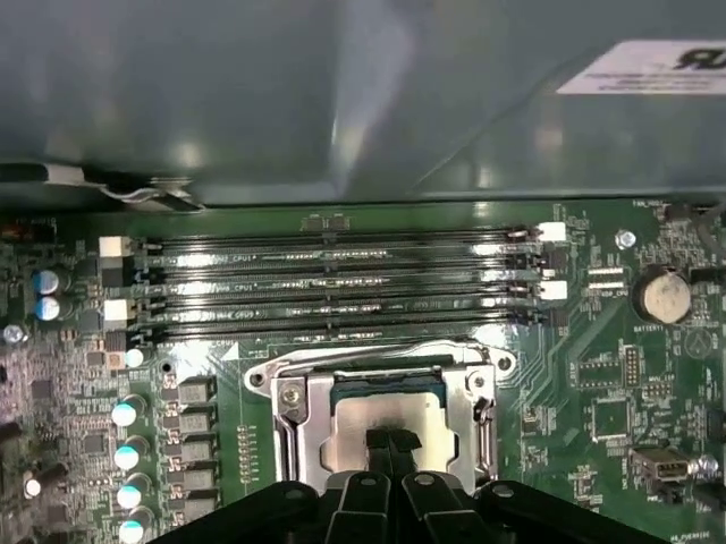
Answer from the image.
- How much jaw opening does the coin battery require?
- About 23 mm.
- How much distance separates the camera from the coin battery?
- About 175 mm.
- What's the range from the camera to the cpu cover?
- About 162 mm.
